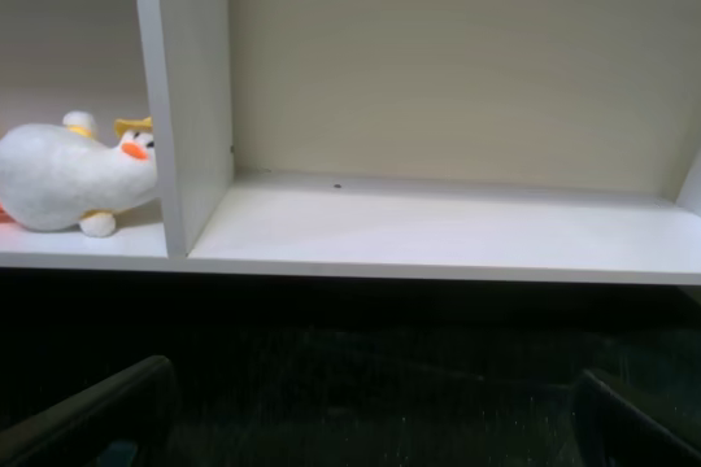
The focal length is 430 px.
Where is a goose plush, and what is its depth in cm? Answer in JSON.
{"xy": [68, 180], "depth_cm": 28.8}
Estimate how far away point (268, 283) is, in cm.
45.3
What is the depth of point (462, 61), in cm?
44.7
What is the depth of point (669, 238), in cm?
42.0
